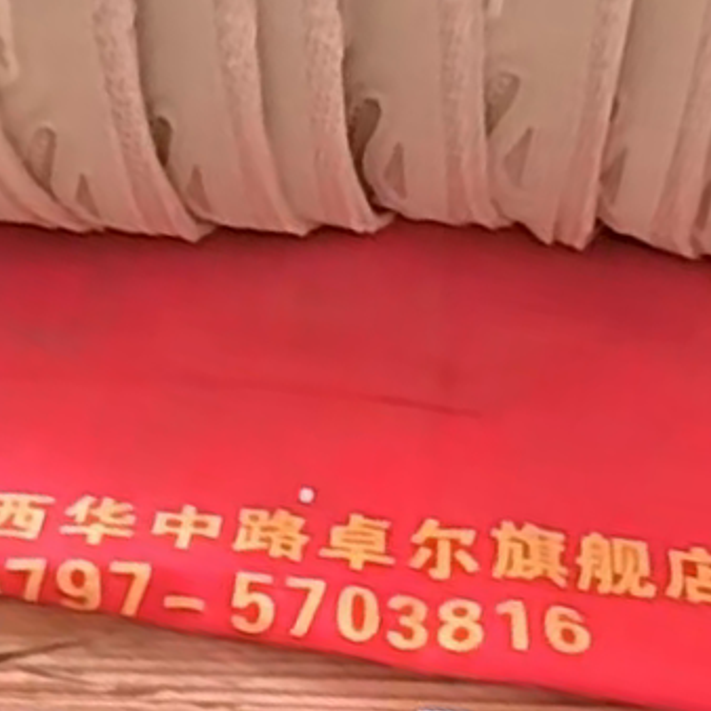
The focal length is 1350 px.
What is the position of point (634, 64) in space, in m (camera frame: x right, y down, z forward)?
(0.082, -0.086, 0.413)

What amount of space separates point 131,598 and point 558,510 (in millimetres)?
135

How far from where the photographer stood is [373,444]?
438 mm

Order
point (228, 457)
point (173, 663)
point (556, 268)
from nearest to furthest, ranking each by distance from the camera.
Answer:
point (173, 663), point (228, 457), point (556, 268)

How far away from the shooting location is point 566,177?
443mm

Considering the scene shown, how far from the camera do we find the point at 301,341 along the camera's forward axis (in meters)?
0.462

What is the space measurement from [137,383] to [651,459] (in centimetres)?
17.1

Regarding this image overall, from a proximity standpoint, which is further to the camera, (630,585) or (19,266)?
(19,266)

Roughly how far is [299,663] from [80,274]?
0.172 metres

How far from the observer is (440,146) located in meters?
0.436

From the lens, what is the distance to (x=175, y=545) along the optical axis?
0.402m

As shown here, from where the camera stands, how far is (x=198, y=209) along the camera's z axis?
1.504 ft

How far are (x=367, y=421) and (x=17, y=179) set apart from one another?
0.454 feet

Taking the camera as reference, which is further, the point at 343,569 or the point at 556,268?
the point at 556,268

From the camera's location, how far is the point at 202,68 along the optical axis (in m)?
0.415

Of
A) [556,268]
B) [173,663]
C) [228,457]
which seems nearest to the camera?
[173,663]

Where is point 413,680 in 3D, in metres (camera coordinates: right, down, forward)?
(0.017, 0.094, 0.387)

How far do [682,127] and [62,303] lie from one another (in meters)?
0.215

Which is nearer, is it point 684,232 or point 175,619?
point 175,619

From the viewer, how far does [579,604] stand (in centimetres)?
39.8

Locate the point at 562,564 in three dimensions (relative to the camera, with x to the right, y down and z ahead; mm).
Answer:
(63, 64, 408)

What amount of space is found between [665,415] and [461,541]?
0.088 metres

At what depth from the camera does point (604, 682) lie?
0.383m
